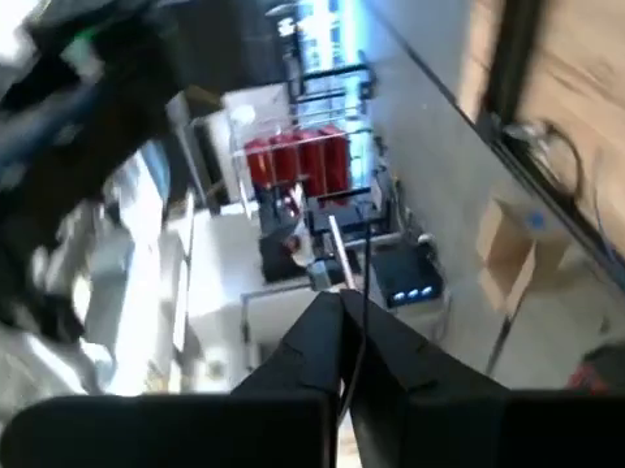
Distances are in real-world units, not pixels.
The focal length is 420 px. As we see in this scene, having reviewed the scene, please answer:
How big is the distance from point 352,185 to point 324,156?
47.6 cm

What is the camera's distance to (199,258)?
489.6 centimetres

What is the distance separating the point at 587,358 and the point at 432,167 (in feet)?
7.699

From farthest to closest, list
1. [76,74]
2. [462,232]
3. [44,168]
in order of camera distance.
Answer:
[462,232]
[76,74]
[44,168]

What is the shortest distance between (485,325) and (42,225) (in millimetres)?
3050

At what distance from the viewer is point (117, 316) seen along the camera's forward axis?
11.131ft

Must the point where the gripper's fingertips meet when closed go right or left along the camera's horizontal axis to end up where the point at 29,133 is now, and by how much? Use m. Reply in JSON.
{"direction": "left", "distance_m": 0.151}

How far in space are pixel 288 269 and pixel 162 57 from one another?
4513mm

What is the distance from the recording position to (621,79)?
16.66 inches

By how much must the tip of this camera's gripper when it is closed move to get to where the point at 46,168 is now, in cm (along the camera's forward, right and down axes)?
(9.9, -14.2, -5.3)

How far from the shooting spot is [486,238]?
1.943 meters

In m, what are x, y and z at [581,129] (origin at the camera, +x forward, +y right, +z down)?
(0.490, 0.311, -0.121)

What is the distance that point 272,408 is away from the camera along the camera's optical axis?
35 millimetres

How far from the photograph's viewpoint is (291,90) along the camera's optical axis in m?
4.869

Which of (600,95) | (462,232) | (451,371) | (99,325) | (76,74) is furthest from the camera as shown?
(99,325)

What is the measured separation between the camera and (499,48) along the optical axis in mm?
601

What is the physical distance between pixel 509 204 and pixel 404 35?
2294 mm

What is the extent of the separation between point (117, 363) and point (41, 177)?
342.1cm

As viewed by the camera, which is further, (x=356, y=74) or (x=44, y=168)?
(x=356, y=74)

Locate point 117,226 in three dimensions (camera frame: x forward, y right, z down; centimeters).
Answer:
(392.5, -183.0, -6.7)

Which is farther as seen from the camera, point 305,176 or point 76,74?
point 305,176

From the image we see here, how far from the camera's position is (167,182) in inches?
204.39

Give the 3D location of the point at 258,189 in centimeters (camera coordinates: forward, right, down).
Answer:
(508.5, -65.3, -54.0)

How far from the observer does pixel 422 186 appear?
3.691 m

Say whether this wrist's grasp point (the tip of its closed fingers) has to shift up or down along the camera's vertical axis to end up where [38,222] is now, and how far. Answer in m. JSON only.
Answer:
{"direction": "up", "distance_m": 0.025}

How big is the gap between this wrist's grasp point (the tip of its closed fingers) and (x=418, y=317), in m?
3.722

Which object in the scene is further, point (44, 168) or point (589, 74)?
point (589, 74)
